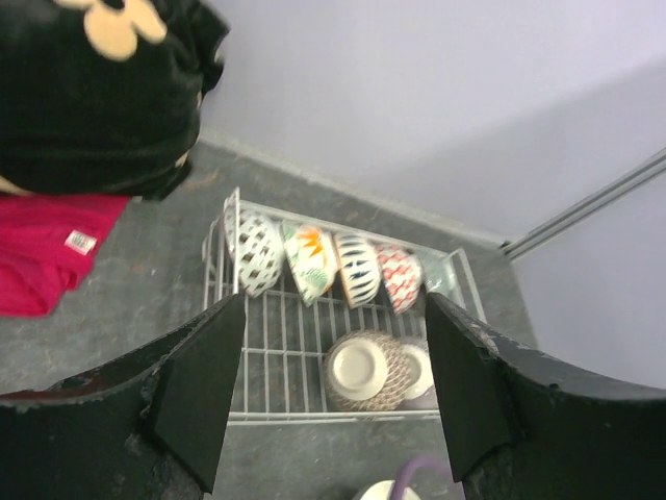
Is there a dish rack in view? (yes/no)
Yes.
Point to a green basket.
Green basket not found.
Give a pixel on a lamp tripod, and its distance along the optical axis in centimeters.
Lamp tripod not found.
How far back from the lens is the point at (284,159)? A rough figure will do.
75 cm.
